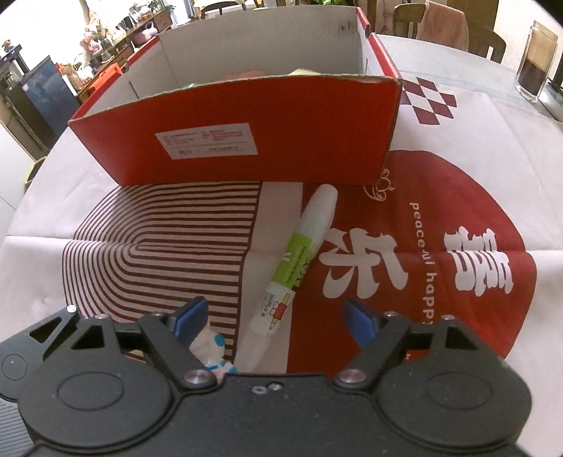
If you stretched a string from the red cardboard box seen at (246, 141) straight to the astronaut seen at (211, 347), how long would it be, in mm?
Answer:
Around 147 millimeters.
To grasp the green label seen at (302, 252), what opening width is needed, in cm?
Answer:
Around 1.7 centimeters.
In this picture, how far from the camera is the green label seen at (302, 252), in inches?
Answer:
Around 6.5 inches.
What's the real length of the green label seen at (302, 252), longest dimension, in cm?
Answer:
Around 3.4 centimeters.
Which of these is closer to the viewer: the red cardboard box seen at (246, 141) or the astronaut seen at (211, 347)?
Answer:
The astronaut.
